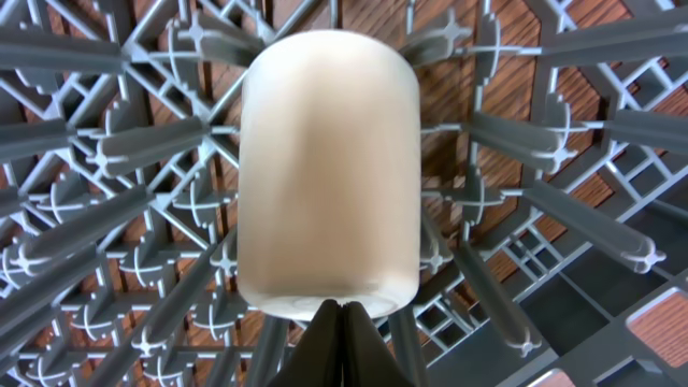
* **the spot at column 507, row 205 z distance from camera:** 8.0 inches
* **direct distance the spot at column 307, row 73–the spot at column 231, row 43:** 1.2 inches
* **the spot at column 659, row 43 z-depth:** 4.3 inches
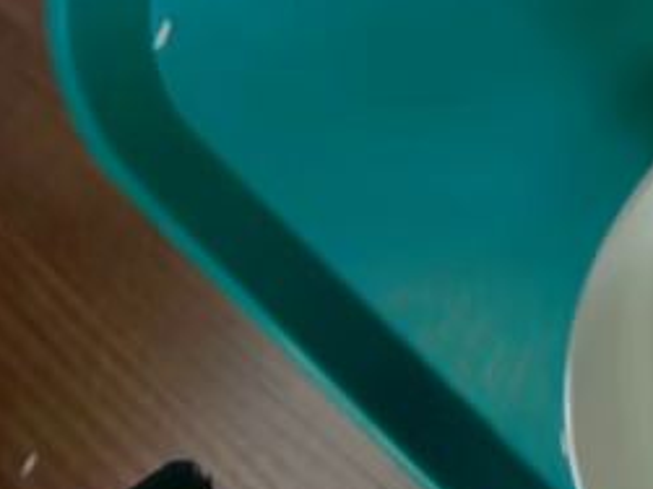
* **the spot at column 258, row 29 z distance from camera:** 7.0 inches
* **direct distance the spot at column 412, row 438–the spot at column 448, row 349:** 0.8 inches
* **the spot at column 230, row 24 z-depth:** 7.1 inches
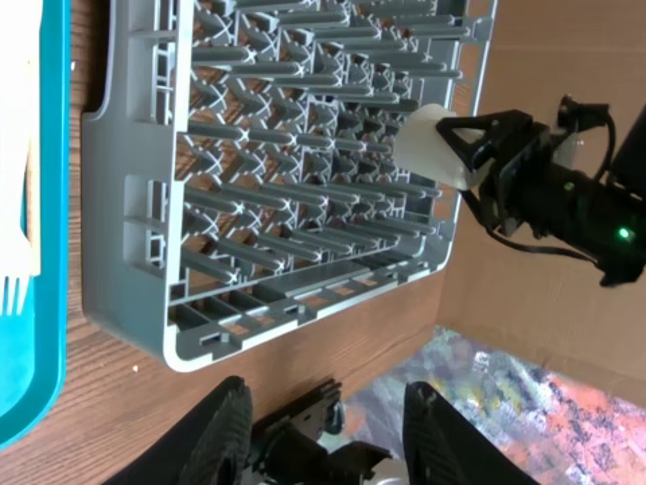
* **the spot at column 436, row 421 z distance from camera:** 2.8 inches
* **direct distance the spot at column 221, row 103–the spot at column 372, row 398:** 37.0 inches
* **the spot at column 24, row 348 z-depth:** 12.1 inches
